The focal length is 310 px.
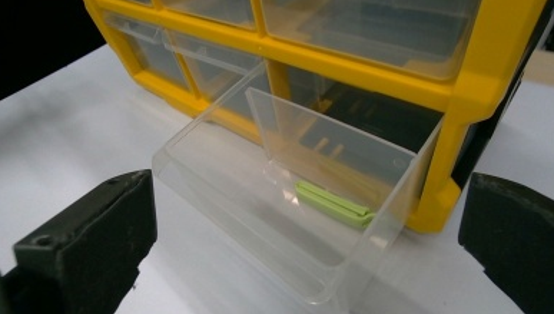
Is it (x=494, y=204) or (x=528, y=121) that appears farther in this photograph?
(x=528, y=121)

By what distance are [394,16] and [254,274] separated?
0.597 feet

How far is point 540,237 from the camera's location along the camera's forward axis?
2.60 inches

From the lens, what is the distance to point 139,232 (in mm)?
80

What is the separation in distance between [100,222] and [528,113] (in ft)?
1.104

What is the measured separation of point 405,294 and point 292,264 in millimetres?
120

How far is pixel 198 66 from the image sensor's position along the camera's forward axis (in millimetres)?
287

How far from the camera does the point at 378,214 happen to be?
0.124 m

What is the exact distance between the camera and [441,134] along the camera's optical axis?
0.486ft

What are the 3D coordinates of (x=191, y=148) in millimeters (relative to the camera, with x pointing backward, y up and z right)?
(-185, 5, -51)

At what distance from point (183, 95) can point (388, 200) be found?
278 millimetres

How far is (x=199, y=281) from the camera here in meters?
0.225

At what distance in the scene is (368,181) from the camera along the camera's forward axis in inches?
7.22

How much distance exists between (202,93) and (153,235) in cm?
25.7

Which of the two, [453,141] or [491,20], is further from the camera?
[453,141]

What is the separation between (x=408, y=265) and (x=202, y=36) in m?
0.221

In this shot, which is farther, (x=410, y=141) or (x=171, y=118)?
(x=171, y=118)

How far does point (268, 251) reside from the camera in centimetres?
12.3

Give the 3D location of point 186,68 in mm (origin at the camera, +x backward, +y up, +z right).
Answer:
(-304, 87, -88)

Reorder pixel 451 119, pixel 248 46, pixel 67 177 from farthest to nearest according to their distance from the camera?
pixel 67 177, pixel 248 46, pixel 451 119

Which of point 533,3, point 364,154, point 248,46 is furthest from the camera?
point 248,46

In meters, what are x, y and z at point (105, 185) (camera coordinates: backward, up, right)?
(-0.078, -0.007, -0.043)

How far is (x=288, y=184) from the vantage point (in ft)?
0.870
